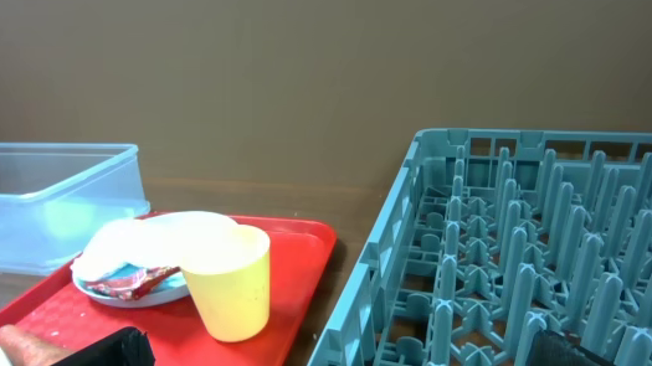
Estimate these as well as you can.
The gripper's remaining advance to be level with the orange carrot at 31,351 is 16.2 cm.
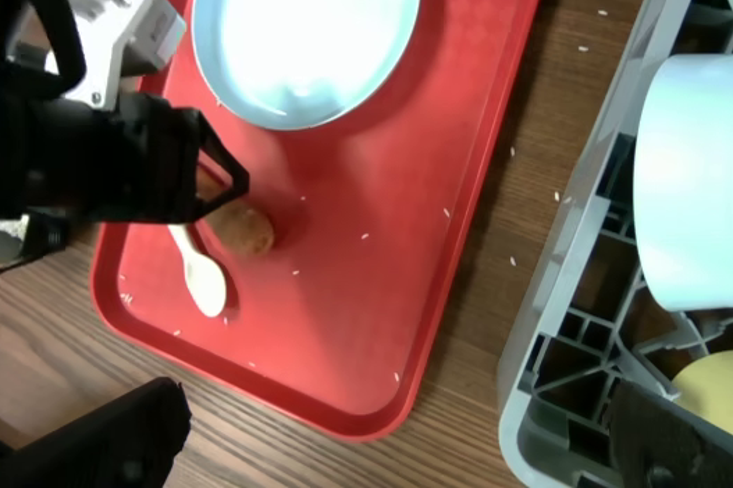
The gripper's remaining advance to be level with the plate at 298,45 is 30.1 cm.
